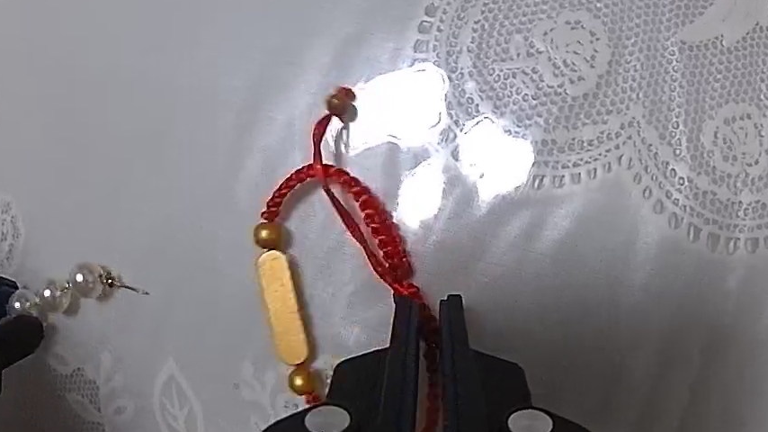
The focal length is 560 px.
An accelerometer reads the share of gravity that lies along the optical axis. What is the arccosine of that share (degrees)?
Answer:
Roughly 13 deg.
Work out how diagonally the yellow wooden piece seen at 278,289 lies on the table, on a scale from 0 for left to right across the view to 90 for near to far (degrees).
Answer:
Roughly 75 deg.
